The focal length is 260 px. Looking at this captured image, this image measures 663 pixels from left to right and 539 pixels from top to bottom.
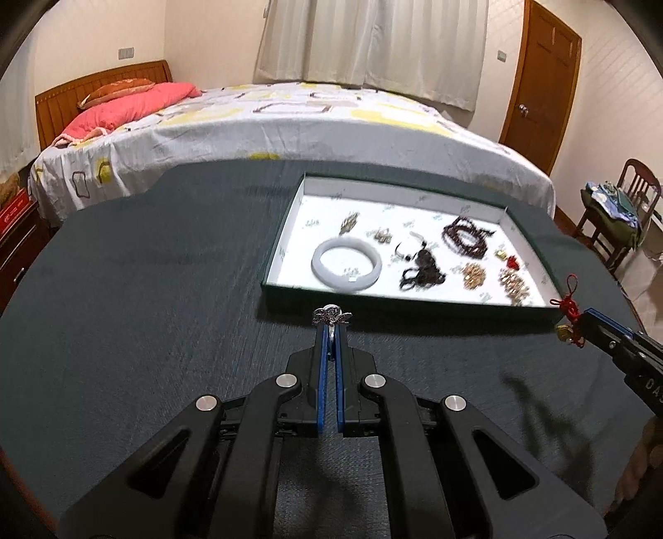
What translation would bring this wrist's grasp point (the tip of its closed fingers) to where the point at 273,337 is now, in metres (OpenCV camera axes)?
(-0.046, 0.020, 0.063)

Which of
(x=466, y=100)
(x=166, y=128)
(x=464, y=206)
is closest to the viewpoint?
(x=464, y=206)

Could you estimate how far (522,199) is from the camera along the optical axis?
557 mm

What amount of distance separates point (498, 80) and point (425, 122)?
1709 millimetres

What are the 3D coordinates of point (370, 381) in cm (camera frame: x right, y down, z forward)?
(1.3, 3.7, 7.6)

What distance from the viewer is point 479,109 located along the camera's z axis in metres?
1.538

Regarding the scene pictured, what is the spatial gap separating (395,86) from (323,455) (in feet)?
6.511

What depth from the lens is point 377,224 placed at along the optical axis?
0.317 meters

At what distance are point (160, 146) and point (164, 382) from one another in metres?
0.628

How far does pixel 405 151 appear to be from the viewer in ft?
1.708

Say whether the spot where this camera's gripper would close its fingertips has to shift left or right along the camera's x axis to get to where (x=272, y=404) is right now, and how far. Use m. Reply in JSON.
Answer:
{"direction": "left", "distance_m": 0.017}

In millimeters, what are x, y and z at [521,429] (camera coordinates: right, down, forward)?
(158, 134, 135)

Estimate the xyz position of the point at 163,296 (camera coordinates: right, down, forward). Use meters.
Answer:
(-0.162, 0.027, 0.207)

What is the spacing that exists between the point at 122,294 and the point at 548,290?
1.615ft

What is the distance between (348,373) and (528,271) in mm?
331

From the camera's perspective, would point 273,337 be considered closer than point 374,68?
Yes

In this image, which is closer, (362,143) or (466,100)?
(362,143)

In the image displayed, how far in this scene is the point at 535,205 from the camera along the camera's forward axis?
1.675 feet

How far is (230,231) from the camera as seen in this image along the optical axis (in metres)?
0.286

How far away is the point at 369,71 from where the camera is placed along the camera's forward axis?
141.7 centimetres

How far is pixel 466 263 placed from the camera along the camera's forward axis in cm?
27.7

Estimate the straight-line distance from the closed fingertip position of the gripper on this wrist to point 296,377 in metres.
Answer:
0.052

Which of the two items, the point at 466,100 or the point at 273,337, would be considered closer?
the point at 273,337

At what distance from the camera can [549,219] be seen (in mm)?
461

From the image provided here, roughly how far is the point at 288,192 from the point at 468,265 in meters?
0.266

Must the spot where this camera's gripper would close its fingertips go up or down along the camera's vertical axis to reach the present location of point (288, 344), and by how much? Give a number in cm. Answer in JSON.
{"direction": "down", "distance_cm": 2.4}

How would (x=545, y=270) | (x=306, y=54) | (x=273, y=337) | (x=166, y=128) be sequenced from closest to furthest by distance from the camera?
(x=273, y=337)
(x=545, y=270)
(x=166, y=128)
(x=306, y=54)
